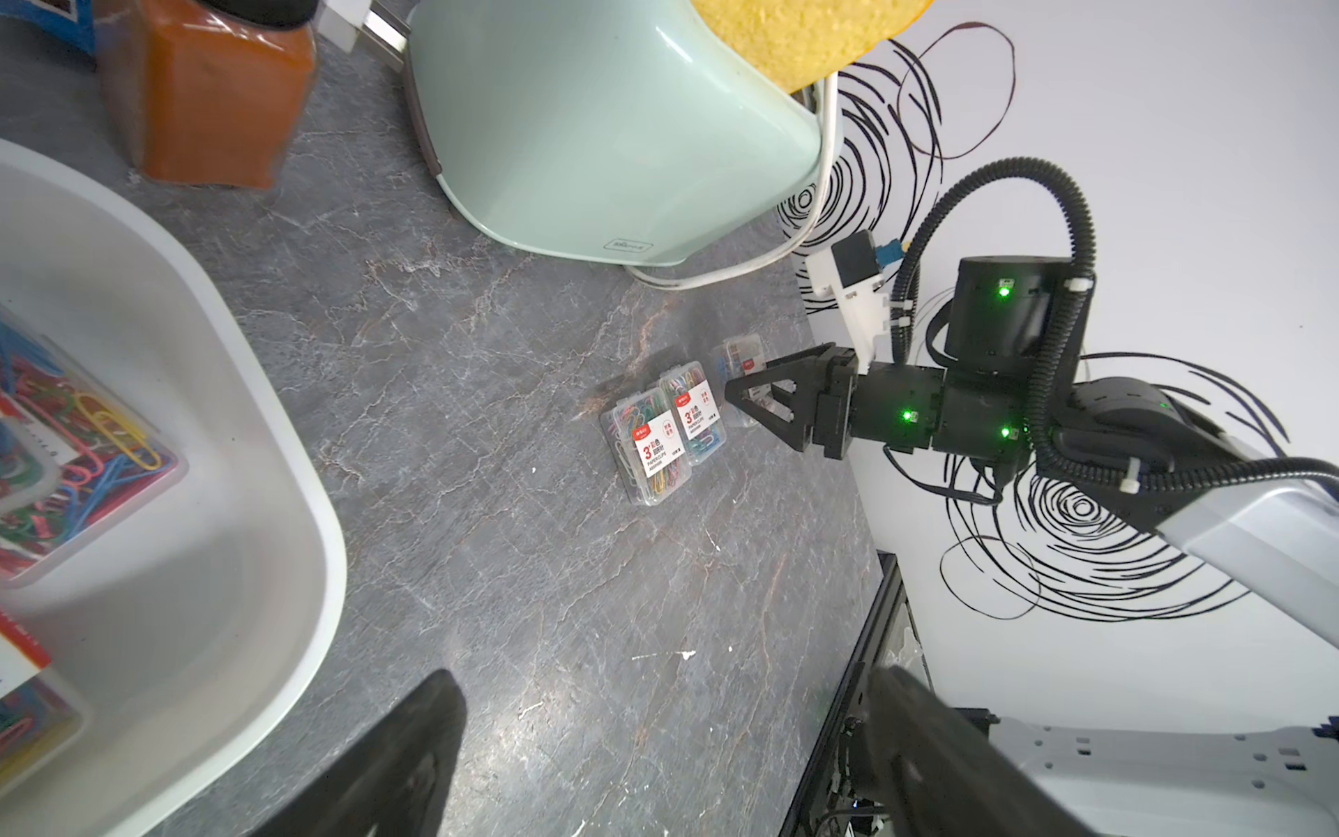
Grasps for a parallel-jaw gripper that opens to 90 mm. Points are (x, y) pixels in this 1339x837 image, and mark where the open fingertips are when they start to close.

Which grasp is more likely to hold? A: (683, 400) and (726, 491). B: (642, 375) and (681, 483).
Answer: B

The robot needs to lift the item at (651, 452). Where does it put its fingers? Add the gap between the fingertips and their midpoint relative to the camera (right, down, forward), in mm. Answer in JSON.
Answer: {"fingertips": [[625, 384], [660, 508]], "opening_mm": 89, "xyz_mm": [-16, 16, 346]}

